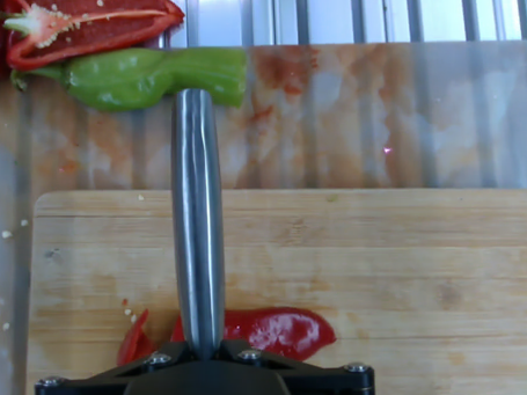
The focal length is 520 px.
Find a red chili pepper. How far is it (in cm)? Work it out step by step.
Position in the image: (74, 24)
Edge pixels: (19, 32), (161, 32)
Span in pixels = 161 - 19 = 142 px
Physical span ~ 9.7 cm
Depth = focal length * physical span / span in pixels = 520 * 9.7 / 142 = 35.5 cm
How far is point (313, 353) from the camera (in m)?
0.329
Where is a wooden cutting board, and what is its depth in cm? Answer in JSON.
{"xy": [419, 265], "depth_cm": 33.9}
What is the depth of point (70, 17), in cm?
34.7
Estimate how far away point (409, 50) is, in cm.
37.6
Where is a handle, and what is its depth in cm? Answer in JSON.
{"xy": [196, 169], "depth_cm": 15.6}
